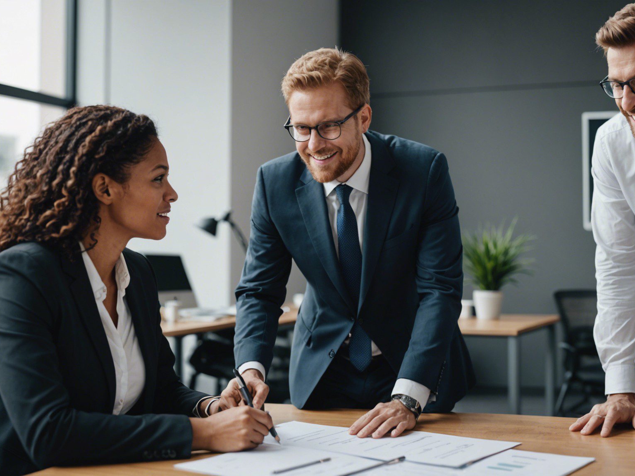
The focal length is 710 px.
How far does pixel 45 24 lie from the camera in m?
5.49

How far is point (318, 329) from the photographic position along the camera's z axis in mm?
1835

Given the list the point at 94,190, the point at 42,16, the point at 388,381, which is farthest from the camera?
the point at 42,16

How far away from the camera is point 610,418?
4.85 feet

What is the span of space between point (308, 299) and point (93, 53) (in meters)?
4.44

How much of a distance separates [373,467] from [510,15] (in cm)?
566

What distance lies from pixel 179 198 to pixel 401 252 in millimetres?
3822

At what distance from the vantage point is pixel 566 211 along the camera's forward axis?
592cm

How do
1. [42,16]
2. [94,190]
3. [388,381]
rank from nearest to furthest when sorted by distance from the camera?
[94,190] < [388,381] < [42,16]

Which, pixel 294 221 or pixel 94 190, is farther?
pixel 294 221

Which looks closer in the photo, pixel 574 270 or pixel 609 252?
pixel 609 252

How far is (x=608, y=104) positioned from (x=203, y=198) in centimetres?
337

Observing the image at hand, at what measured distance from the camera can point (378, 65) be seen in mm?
6624

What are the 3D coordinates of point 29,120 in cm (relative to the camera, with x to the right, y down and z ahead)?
(-212, -87, 534)

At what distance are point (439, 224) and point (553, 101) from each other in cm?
461

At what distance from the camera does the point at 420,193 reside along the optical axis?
1827 millimetres

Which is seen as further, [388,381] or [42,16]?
[42,16]

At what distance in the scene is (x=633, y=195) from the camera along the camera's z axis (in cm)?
180

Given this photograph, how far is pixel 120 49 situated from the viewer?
18.4 ft

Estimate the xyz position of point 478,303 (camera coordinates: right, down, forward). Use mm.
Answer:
(1039, 422, 4551)

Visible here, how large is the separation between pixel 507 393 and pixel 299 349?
4.54m

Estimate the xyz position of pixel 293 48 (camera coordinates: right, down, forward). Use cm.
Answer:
(-20, -161, 608)

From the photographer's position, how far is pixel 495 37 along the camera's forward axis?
6.18 m
